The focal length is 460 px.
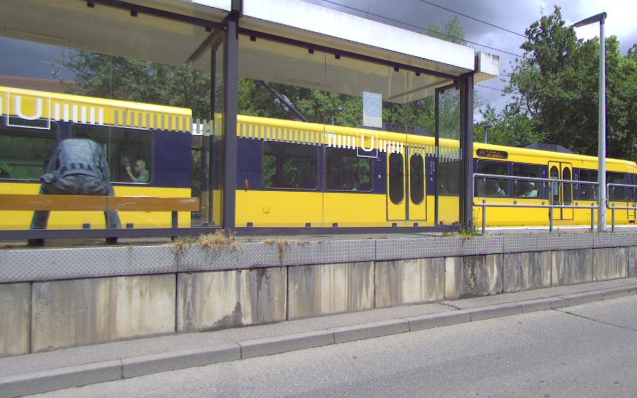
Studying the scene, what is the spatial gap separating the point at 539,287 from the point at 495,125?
2102 centimetres

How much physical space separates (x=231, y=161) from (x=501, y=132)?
22.9m

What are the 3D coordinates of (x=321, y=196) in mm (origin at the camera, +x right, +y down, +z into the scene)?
(90, -64, 11728)

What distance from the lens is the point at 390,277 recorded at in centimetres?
593

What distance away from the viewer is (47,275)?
412 cm

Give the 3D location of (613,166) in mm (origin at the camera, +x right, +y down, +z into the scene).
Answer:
(12074, -1295, 18434)

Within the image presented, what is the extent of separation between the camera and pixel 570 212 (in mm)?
16947

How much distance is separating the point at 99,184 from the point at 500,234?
5460 millimetres

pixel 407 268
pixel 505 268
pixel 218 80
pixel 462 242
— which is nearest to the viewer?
pixel 218 80

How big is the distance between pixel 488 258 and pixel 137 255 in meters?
4.88

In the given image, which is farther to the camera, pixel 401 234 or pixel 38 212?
pixel 401 234

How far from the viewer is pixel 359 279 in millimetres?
5673

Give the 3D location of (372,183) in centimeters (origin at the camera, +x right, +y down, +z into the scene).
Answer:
(148, -40, 1254)

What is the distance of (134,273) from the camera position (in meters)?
4.45

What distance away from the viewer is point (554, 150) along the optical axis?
54.3 ft

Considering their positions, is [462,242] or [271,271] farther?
[462,242]

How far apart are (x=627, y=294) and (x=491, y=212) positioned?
7.78 m

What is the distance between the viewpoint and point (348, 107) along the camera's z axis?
82.2 feet

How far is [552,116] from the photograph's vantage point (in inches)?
1151

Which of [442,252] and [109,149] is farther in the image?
[442,252]

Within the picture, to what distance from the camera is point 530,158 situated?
52.0 ft

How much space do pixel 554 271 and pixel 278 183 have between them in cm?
807

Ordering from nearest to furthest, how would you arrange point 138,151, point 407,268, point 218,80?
point 218,80, point 407,268, point 138,151
